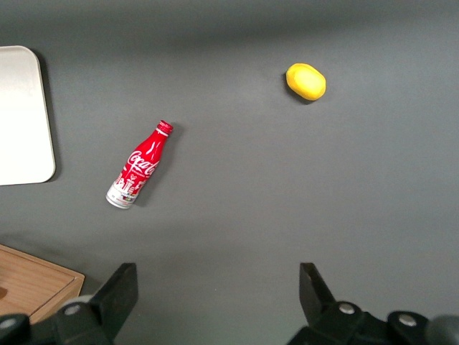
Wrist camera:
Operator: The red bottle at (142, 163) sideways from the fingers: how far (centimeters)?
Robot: Maybe 16.7 centimeters left.
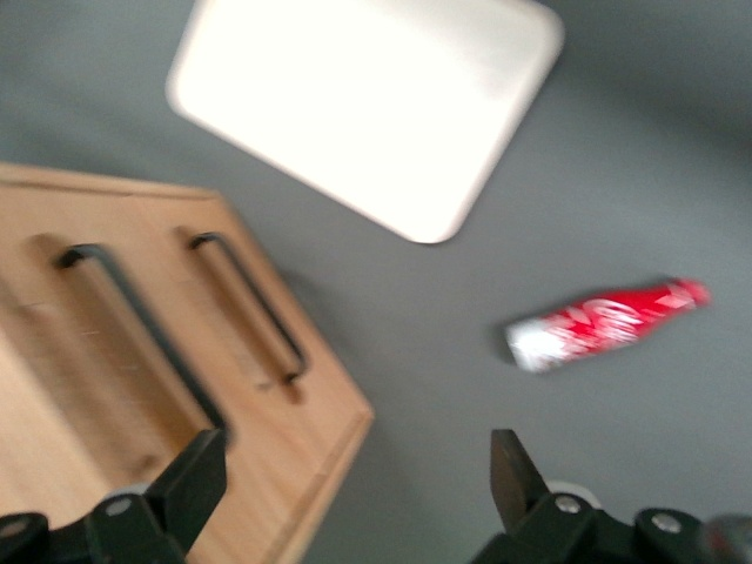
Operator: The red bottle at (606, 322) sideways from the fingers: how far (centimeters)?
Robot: Maybe 24.2 centimeters right.
